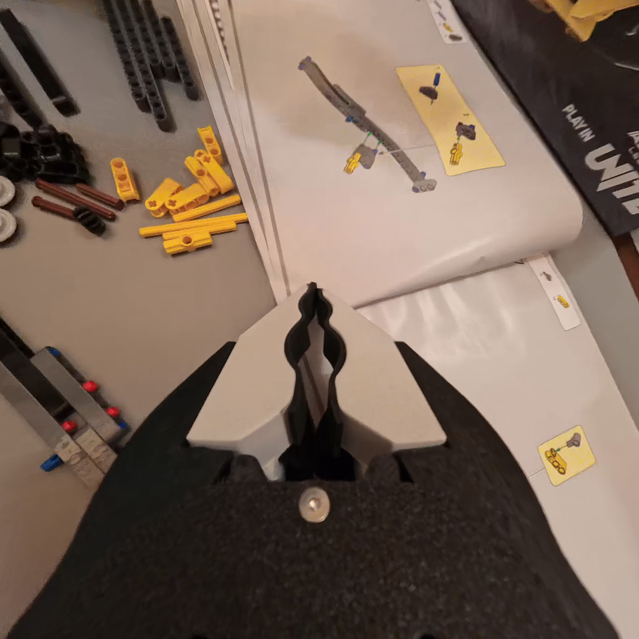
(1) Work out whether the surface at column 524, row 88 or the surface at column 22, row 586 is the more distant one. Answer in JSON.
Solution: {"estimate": "surface at column 524, row 88"}
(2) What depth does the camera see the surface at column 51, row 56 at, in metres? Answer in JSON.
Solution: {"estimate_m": 0.161}
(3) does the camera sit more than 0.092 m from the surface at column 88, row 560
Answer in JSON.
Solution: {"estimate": false}
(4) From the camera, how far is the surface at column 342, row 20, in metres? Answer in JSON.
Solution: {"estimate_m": 0.202}
